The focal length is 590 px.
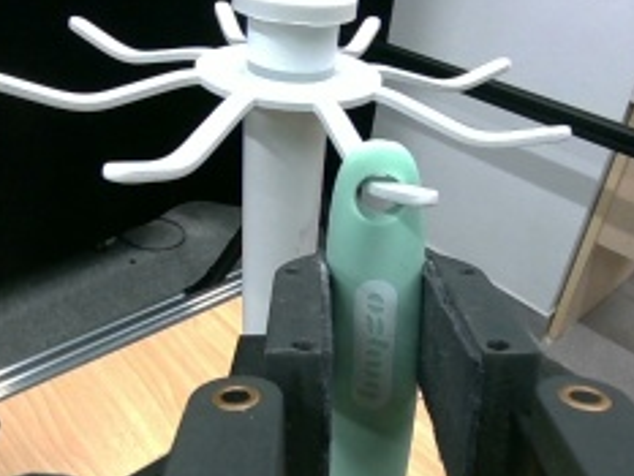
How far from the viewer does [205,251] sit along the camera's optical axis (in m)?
1.857

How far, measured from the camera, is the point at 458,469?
0.266 ft

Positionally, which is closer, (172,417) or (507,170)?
(172,417)

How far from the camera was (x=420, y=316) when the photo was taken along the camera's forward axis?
4.16 inches

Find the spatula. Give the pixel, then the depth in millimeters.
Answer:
(374,349), 105 millimeters

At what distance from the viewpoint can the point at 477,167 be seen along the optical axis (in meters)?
1.592

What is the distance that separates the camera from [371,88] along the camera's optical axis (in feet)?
0.441

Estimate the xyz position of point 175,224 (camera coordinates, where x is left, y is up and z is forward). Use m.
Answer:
(0.466, 0.043, 1.970)

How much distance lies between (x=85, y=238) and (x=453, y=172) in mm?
1022

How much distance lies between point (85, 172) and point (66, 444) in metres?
1.099

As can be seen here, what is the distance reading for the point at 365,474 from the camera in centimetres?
12.5

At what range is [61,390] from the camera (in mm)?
582

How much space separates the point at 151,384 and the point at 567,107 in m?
0.872

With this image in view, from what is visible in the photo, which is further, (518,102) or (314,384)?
(518,102)

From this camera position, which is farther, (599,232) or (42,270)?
(42,270)

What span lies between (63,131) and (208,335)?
953 mm

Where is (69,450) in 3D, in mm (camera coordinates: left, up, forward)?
(222, -191, 524)

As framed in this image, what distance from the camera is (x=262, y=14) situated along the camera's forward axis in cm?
12.1
